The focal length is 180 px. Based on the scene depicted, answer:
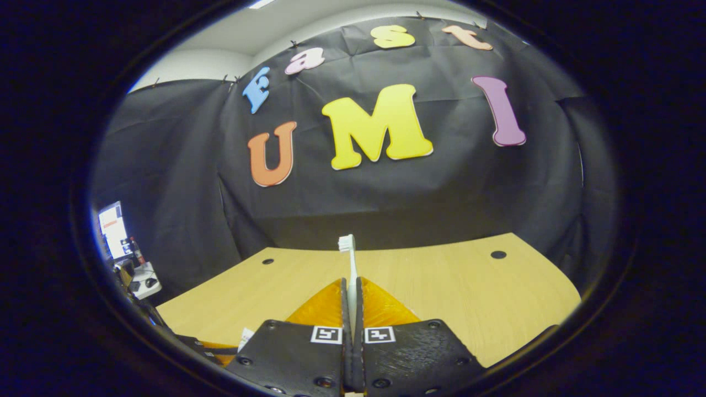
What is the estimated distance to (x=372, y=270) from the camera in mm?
502

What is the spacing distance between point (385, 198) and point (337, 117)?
0.409 m

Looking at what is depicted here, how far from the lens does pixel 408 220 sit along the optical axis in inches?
22.47

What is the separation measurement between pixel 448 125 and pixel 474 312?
1.921 ft

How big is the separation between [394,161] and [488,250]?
46.4 cm

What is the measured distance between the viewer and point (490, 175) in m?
0.436

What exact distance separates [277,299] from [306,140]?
27.04 inches

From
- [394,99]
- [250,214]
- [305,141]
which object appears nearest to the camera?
[394,99]

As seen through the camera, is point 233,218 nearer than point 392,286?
No

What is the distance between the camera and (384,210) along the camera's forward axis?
58.7 cm

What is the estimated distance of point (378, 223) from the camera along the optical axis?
60.4cm

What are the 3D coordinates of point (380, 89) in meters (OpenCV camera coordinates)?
(0.097, -0.497, 0.544)

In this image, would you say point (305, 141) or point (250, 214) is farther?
point (250, 214)

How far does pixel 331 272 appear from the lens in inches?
20.80

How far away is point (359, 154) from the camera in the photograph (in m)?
0.619

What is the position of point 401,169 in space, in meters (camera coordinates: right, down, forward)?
(0.151, -0.129, 0.560)

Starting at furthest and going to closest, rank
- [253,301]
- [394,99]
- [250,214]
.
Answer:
1. [250,214]
2. [394,99]
3. [253,301]

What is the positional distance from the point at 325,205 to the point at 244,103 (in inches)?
41.36

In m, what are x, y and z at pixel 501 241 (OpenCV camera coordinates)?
(0.500, 0.148, 0.438)

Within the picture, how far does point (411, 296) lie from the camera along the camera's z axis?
34.3 cm

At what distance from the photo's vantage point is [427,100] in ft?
1.571

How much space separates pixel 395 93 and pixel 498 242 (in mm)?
702
